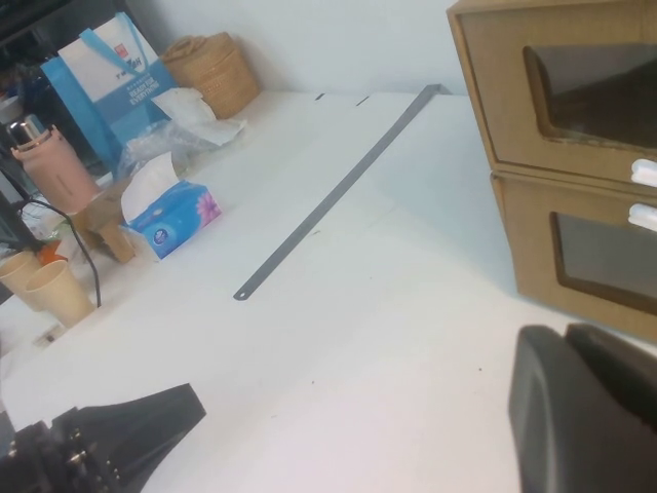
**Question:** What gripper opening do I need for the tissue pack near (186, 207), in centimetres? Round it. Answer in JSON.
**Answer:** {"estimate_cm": 8}

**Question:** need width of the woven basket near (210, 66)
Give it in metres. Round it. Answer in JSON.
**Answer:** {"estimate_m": 0.14}

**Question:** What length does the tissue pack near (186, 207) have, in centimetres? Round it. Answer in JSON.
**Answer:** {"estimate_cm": 13}

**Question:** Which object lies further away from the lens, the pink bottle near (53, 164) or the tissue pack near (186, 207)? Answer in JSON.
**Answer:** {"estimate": "pink bottle"}

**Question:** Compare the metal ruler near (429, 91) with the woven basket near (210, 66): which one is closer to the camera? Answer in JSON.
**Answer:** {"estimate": "metal ruler"}

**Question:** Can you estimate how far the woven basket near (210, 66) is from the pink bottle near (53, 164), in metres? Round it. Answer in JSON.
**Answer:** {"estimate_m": 0.40}

